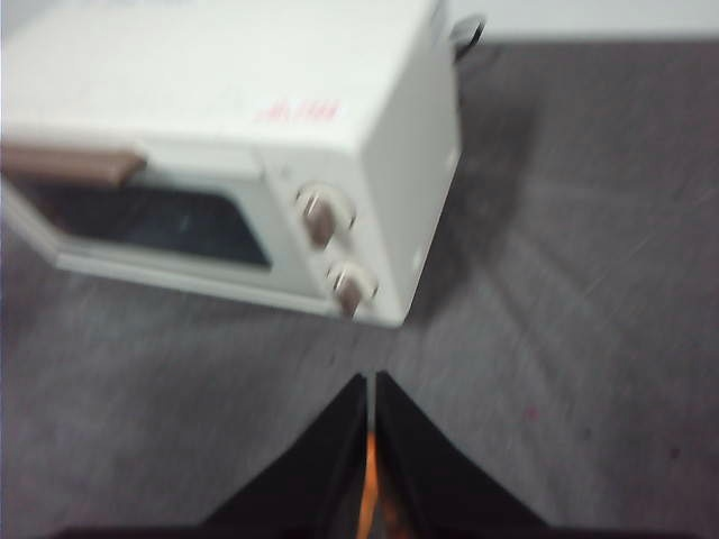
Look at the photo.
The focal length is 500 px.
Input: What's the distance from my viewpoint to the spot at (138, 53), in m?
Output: I'd say 0.352 metres.
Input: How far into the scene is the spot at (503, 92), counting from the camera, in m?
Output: 0.593 metres.
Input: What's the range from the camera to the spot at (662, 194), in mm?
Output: Estimated at 458 millimetres.
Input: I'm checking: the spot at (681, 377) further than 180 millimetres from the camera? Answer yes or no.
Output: Yes
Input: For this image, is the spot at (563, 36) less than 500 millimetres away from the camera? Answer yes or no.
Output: No
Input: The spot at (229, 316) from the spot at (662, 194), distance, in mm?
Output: It's about 405 millimetres.
